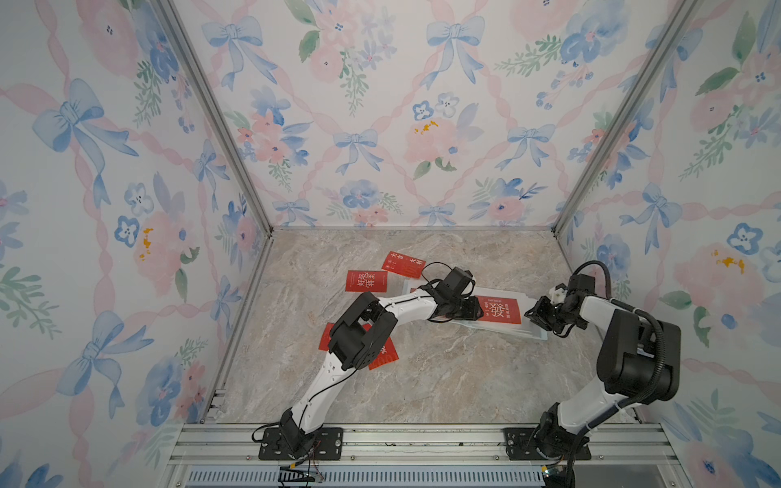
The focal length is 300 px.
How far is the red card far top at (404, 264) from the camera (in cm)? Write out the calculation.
Opposite edges: (386, 259), (423, 270)
Real span ≈ 14.2 cm
Apparent span = √((423 - 386)² + (270 - 259)²) = 39 px
Distance from the camera = focal length × real span / apparent span = 300 × 14.2 / 39 = 109.2 cm
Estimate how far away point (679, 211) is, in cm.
73.1
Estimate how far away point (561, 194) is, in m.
1.144
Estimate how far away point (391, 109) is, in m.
0.908
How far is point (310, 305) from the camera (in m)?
1.010
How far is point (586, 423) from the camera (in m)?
0.595
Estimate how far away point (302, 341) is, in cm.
93.4
